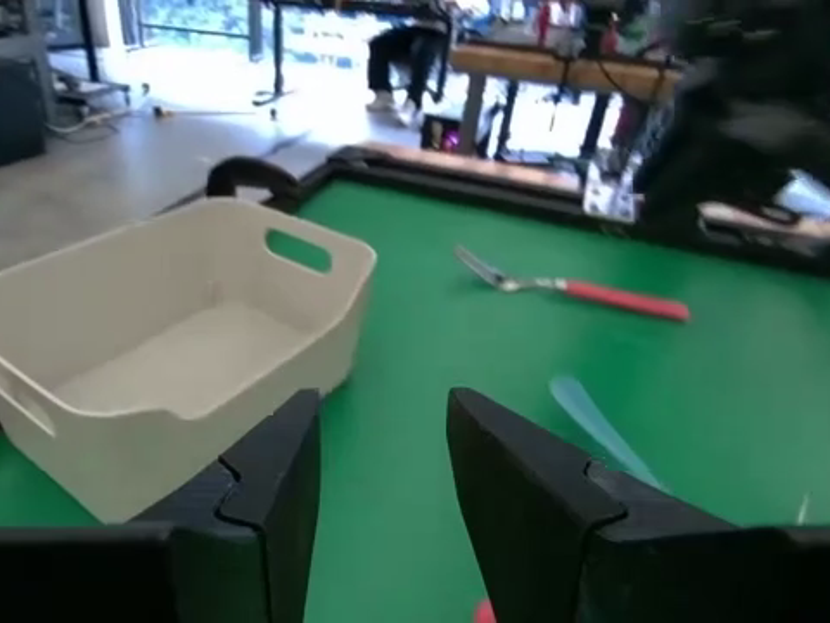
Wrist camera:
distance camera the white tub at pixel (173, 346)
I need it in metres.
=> 0.373m
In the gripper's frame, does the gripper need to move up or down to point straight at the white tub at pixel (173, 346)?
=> Down
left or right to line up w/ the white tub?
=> Left
